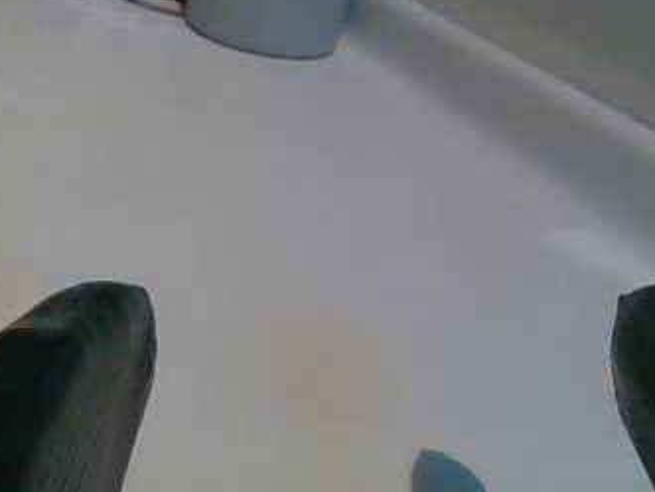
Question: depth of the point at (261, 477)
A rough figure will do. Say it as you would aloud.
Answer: six inches

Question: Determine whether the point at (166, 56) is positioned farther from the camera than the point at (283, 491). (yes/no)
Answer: yes

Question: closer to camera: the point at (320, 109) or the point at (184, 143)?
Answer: the point at (184, 143)

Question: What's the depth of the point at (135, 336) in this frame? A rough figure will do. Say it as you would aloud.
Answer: four inches

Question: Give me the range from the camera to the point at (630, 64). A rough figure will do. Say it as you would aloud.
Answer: eleven inches

